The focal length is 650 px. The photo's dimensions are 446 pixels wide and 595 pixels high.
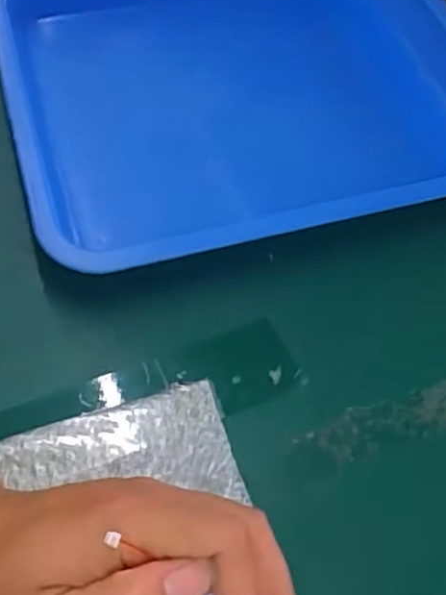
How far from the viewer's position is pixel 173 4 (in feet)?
1.65

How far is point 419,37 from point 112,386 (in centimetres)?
40.4

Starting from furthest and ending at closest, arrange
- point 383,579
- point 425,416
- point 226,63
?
point 226,63, point 425,416, point 383,579

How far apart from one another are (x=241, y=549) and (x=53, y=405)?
143 mm

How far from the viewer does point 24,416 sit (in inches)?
13.30

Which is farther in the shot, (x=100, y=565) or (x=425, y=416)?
(x=425, y=416)

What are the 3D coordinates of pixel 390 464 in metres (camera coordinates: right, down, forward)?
(0.085, 0.085, 0.352)

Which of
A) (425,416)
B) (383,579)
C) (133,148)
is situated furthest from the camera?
(133,148)

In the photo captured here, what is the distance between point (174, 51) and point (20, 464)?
36.6cm

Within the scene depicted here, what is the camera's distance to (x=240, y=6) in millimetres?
517

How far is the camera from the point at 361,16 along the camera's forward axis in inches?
21.13

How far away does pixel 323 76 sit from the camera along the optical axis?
567 mm

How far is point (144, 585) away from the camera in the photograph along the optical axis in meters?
0.23

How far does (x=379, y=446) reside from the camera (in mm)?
356

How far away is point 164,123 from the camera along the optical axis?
590 millimetres

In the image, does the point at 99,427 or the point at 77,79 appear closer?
the point at 99,427

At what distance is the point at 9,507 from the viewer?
0.26 m

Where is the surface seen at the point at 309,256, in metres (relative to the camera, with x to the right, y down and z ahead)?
(0.052, -0.026, 0.402)

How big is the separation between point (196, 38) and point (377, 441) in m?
0.35

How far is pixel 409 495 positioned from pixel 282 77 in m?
0.37

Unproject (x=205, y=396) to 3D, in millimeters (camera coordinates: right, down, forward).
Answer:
(-10, 52, 354)

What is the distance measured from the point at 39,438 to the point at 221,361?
0.10 m

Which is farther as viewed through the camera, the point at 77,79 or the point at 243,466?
the point at 77,79
